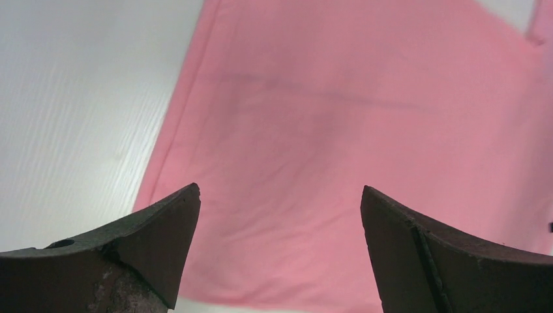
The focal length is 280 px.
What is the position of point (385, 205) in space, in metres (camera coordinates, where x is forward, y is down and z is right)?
(0.116, 0.019, 0.043)

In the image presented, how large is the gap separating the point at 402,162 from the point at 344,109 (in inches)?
4.13

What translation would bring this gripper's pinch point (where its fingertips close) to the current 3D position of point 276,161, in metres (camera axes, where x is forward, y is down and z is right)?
(0.160, -0.015, -0.005)

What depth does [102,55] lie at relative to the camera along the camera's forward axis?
0.829 feet

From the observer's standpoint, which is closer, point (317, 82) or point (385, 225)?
point (385, 225)

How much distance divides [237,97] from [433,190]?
0.280 m

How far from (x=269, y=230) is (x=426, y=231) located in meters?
0.249

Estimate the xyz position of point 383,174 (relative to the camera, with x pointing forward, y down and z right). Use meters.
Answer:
(0.347, 0.019, 0.126)

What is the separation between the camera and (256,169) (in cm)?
30.5

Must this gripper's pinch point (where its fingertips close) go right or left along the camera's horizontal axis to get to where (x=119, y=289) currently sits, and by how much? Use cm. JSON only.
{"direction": "left", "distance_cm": 4.3}

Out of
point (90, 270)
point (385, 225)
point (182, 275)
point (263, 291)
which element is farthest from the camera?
point (263, 291)

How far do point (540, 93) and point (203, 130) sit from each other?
0.456m

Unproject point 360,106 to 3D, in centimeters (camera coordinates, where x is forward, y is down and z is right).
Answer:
(32.3, -6.0, 9.0)

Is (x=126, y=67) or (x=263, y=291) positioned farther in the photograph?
(x=263, y=291)

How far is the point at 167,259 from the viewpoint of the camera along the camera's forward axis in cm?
10.8

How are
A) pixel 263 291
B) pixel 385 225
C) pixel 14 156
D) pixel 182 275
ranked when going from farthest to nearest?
pixel 263 291
pixel 182 275
pixel 14 156
pixel 385 225

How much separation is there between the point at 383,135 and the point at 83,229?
33.8 centimetres

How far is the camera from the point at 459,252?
0.069 meters

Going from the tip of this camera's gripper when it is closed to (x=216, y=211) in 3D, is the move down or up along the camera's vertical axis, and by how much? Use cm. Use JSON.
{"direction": "down", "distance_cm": 3.9}

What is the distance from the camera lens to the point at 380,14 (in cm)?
31.0

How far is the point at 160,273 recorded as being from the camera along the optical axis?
3.96 inches

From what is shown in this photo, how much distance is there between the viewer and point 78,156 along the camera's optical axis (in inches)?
10.32

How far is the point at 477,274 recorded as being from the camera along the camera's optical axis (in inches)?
2.43

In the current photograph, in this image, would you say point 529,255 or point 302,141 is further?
point 302,141

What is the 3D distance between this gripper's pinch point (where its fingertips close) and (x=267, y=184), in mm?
163

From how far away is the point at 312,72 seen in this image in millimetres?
302

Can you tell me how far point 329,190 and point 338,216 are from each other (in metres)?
0.037
